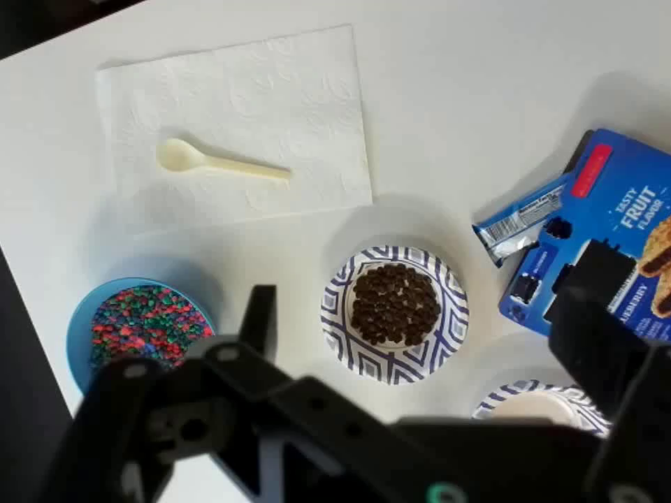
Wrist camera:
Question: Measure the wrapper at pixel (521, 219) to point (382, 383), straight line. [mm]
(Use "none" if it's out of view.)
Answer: 233 mm.

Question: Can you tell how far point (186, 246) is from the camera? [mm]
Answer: 575 mm.

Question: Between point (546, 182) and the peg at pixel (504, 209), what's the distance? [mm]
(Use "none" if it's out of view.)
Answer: none

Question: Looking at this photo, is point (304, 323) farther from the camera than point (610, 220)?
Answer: Yes.

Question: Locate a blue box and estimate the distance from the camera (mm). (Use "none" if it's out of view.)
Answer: (627, 237), 493 mm

